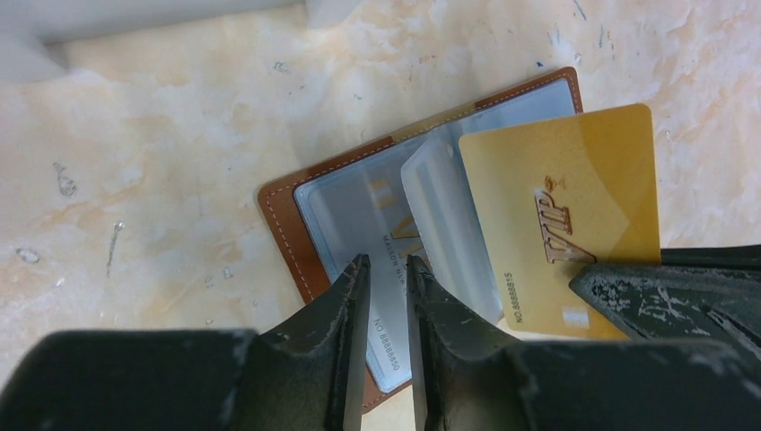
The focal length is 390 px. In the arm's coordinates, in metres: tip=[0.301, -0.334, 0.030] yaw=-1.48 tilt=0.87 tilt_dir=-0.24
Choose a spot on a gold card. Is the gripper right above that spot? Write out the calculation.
Gold card: pixel (561, 172)
Spot straight below the gripper: (373, 258)
Gap right in the image ≈ 0.042 m
Gap up in the image ≈ 0.034 m
Image right, in the arm's axes = (cos(yaw), sin(yaw)) = (cos(-1.48), sin(-1.48)) = (0.091, -0.996)
Image up, in the arm's axes = (-sin(yaw), cos(yaw)) = (0.996, 0.091)
Move = gap right × image right + gap up × image up = 0.042 × (0.091, -0.996) + 0.034 × (0.996, 0.091) = (0.038, -0.039) m
Goal = tip + move = (0.301, -0.334) + (0.038, -0.039) = (0.339, -0.373) m
Distance to move = √(0.038² + (-0.039)²) = 0.054 m
Lined up (within 0.02 m)? 0.054 ≥ 0.02, so no
